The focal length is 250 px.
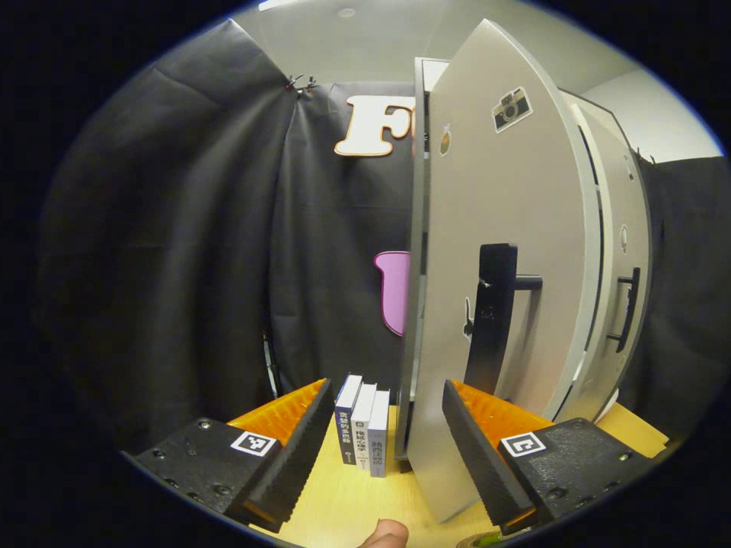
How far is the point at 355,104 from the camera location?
0.616 m

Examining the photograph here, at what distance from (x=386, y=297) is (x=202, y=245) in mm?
496

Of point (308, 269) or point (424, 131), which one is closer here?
point (424, 131)

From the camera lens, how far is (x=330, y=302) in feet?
2.256

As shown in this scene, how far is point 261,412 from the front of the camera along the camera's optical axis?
0.093m

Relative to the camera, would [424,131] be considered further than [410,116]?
No

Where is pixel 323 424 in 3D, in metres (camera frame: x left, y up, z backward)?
(0.026, -0.093, -0.108)

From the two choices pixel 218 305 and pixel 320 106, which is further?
pixel 320 106

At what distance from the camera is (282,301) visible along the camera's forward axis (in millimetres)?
665

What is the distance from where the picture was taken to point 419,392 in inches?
12.84

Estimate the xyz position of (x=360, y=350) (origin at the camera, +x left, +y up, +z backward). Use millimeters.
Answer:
(18, -259, -695)

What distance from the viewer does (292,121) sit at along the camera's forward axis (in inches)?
25.32

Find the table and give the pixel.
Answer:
[339, 503]

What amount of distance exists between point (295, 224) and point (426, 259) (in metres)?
0.464

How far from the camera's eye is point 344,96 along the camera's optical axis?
626 mm

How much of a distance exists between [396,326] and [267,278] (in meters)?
0.400

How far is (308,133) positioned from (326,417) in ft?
2.693

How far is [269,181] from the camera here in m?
0.613
